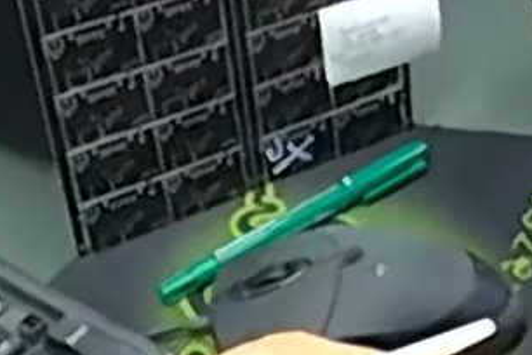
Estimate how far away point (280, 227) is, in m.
0.490
